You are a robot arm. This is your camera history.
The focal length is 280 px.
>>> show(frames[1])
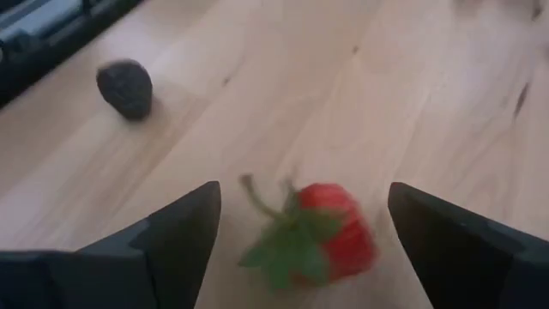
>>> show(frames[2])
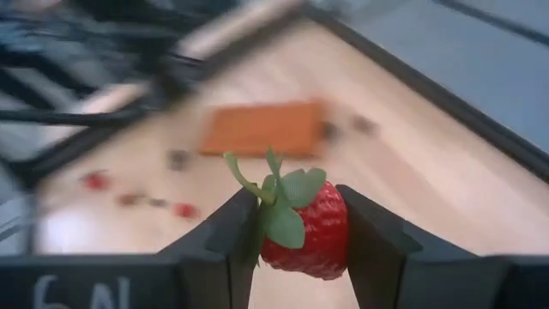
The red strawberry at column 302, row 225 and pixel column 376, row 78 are 46.3 cm apart.
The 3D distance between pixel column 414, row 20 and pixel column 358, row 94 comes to 168.9 cm.
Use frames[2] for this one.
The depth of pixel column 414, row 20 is 177.7 cm.
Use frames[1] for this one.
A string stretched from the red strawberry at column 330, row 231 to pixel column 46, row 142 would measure 13.7 cm.
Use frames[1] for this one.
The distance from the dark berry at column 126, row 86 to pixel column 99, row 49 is 6.2 cm.
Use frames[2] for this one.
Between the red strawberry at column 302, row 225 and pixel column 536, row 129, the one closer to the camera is the red strawberry at column 302, row 225.
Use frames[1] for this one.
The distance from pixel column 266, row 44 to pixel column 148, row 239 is 13.2 cm.
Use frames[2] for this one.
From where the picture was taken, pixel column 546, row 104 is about 124.0 cm away.
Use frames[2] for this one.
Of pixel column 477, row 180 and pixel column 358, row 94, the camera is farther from pixel column 358, row 94.
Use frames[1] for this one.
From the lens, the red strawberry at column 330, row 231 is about 8.9 cm away.
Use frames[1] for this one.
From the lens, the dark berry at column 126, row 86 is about 12.4 cm away.
